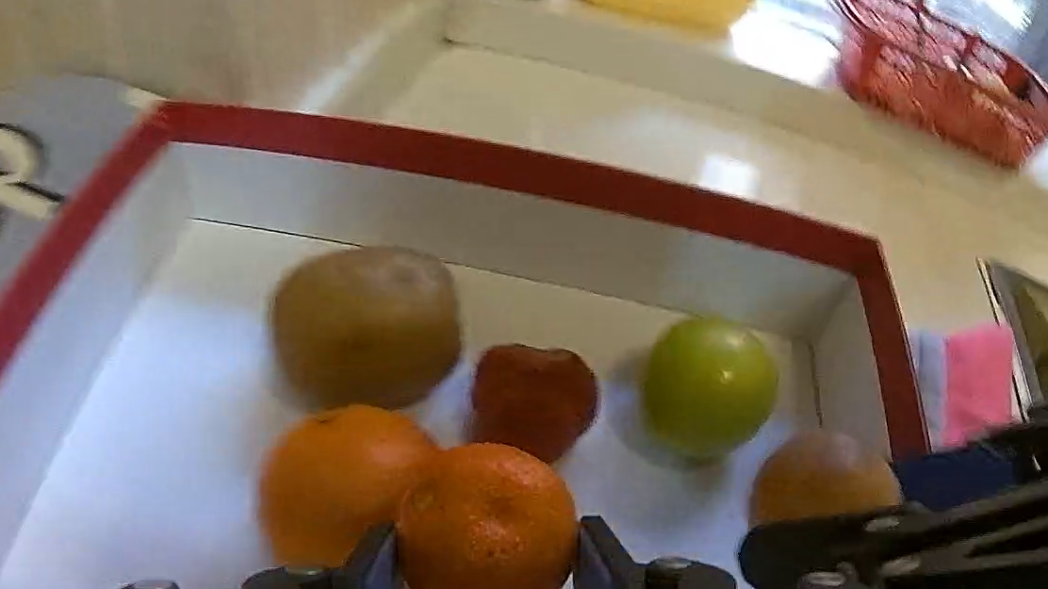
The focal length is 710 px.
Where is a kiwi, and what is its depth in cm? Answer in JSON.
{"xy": [367, 326], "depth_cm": 22.2}
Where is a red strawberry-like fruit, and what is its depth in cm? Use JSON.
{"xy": [531, 391], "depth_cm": 22.2}
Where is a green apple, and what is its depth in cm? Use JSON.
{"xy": [710, 386], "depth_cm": 22.7}
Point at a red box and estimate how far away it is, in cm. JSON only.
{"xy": [484, 161], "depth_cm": 25.4}
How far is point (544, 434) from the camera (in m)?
0.228
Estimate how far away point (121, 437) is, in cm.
23.5
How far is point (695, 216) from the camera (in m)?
0.255
